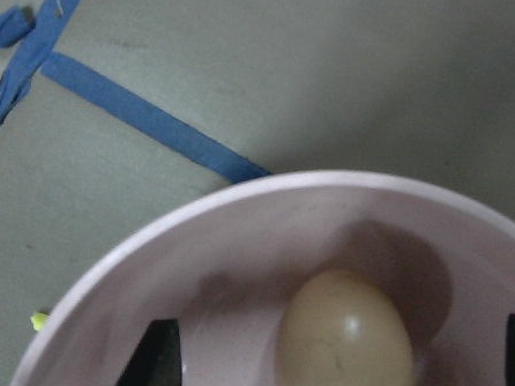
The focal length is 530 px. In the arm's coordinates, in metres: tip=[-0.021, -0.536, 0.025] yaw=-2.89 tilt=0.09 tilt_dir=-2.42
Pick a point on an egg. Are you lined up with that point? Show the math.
Egg: at (344, 362)
Where the gripper would land: (338, 331)
Offset right in the image ≈ 0.001 m
Offset up in the image ≈ -0.005 m
Image right, in the arm's axes = (cos(yaw), sin(yaw)) = (cos(-2.89), sin(-2.89)) = (-0.969, -0.249)
Image up, in the arm's axes = (-sin(yaw), cos(yaw)) = (0.249, -0.969)
Move = offset right × image right + offset up × image up = 0.001 × (-0.969, -0.249) + (-0.005) × (0.249, -0.969) = (-0.002, 0.005) m
New position = tip + move = (-0.021, -0.536) + (-0.002, 0.005) = (-0.023, -0.531) m
Distance to move = √((-0.002)² + 0.005²) = 0.005 m
Lined up (within 0.02 m)? 0.005 < 0.02, so yes
